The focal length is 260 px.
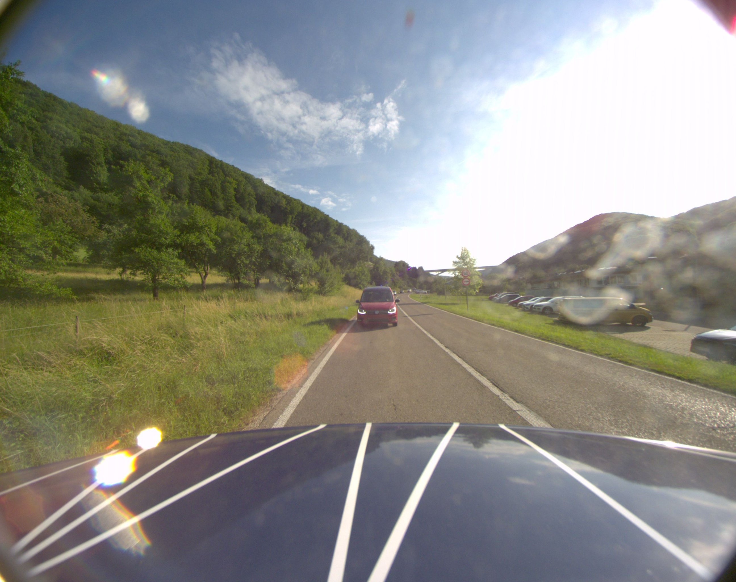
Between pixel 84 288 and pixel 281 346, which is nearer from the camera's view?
pixel 281 346

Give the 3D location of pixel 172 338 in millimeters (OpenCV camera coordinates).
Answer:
(-6104, 1382, 8002)

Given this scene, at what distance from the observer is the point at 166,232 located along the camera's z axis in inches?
658

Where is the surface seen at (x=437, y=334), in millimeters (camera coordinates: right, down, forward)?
(2500, 1489, 9551)

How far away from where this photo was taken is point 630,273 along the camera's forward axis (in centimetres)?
4417

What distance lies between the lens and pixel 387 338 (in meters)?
9.01

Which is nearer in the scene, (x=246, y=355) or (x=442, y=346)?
(x=246, y=355)

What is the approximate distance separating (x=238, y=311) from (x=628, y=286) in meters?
51.4

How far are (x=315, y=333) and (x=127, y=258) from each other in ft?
44.7

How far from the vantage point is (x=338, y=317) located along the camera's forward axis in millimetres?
15407

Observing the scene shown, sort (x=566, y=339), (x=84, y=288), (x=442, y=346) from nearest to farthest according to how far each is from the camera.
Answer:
(x=442, y=346) → (x=566, y=339) → (x=84, y=288)

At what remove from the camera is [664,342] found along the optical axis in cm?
1264

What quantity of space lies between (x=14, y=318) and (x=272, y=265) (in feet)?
57.4

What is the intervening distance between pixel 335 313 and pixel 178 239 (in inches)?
511

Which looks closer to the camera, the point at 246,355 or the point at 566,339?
the point at 246,355

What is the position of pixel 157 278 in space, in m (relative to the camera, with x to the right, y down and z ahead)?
(-13.89, -0.99, 16.95)

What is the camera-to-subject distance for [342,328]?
38.3 feet

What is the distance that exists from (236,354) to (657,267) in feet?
134

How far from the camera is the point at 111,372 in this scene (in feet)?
19.0

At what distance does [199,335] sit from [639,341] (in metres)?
19.5

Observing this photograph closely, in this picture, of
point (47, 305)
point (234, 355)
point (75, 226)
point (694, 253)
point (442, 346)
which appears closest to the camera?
point (234, 355)

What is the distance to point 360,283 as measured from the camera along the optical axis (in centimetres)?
5968

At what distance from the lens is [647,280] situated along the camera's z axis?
29.5m
